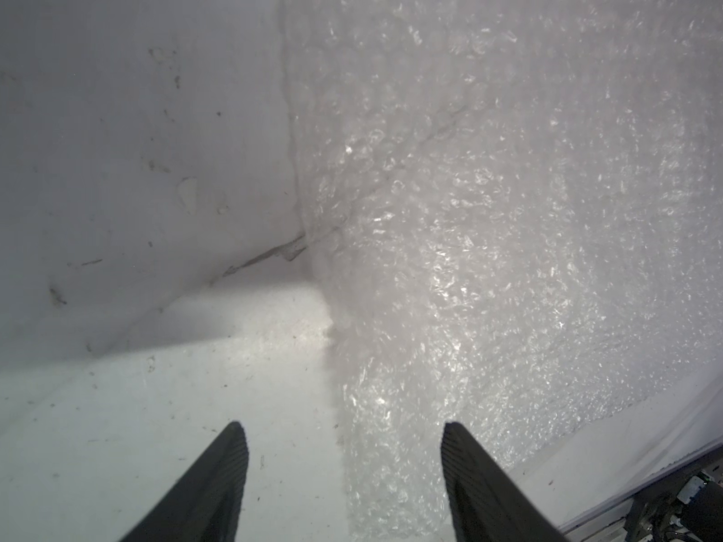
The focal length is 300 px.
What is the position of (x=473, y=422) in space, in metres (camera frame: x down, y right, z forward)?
(0.088, 0.069, 0.193)

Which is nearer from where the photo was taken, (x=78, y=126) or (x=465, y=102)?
(x=78, y=126)

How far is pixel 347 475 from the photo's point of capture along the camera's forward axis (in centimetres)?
16.5

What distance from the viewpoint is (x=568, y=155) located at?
0.158 m

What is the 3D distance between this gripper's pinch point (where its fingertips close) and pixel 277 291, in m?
0.058

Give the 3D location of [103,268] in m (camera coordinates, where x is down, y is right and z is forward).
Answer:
(-0.001, -0.085, 0.096)

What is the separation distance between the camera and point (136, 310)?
0.104m

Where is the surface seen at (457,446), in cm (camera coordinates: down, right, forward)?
(4.5, 2.6, 8.5)

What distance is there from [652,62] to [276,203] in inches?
8.08

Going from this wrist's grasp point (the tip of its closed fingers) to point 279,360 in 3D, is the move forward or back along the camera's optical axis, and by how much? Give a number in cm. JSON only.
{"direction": "forward", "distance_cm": 3.5}

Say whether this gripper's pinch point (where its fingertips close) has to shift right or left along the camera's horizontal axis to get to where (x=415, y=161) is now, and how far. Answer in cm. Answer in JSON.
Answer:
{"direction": "right", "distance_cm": 2.5}

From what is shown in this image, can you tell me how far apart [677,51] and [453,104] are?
145 millimetres

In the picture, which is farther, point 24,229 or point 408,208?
point 408,208

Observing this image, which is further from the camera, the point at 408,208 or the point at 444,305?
the point at 444,305

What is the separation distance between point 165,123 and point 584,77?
0.594ft

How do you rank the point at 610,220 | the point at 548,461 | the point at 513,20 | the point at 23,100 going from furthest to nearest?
the point at 548,461 → the point at 610,220 → the point at 513,20 → the point at 23,100

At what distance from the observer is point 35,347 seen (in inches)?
3.76

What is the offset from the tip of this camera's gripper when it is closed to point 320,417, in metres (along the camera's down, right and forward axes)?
(0.017, -0.017, 0.051)

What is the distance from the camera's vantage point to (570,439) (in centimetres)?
24.7

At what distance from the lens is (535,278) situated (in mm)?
175

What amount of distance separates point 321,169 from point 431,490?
0.196m

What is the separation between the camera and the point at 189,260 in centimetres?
10.5

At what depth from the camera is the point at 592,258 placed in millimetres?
189

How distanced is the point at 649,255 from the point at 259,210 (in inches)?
10.05

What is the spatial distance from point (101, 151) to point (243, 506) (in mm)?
153

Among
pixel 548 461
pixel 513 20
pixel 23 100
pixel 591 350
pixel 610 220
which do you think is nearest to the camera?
pixel 23 100

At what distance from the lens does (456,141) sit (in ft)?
0.428
